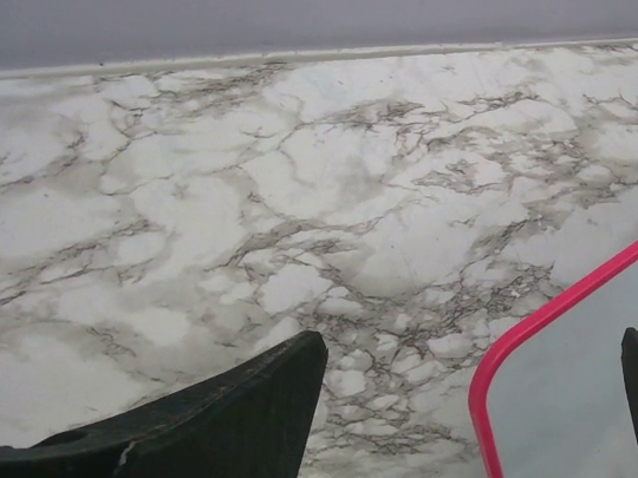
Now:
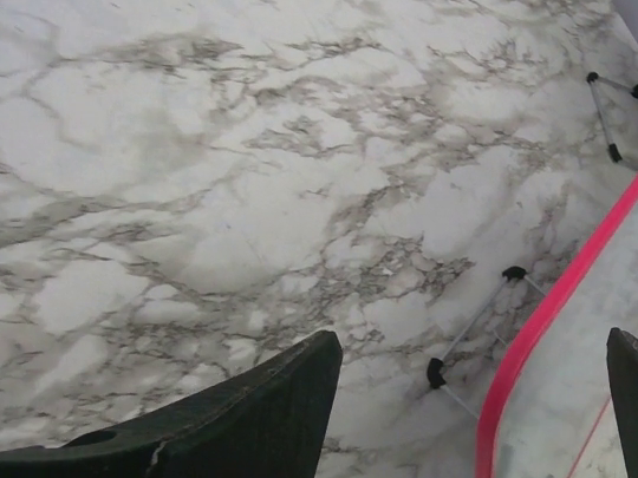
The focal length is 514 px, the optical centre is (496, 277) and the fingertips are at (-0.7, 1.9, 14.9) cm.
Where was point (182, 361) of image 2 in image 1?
[344, 345]
